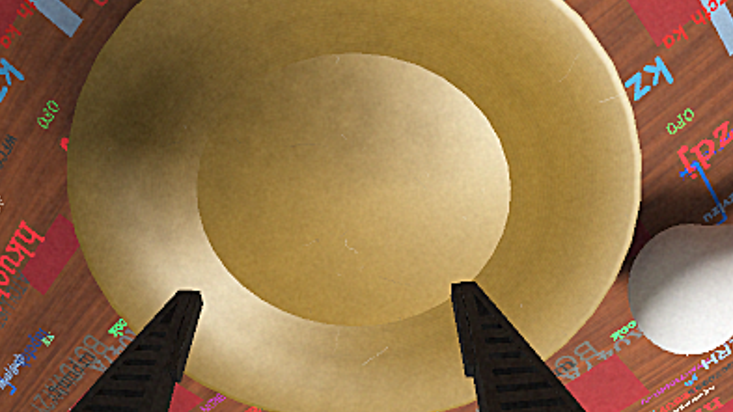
the bulb depth (millimetres) = 173
side offset from the jaws to the bulb (millimetres) = 133 to the right
the plate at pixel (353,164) forward distance from tips along the gripper's pointing direction (millimetres) = 53
end effector to the spot at pixel (62,398) axial (millimetres) = 53
L/R of the spot at pixel (62,398) w.r.t. gripper = left
hand lateral shift for the plate (millimetres) = 8 to the right
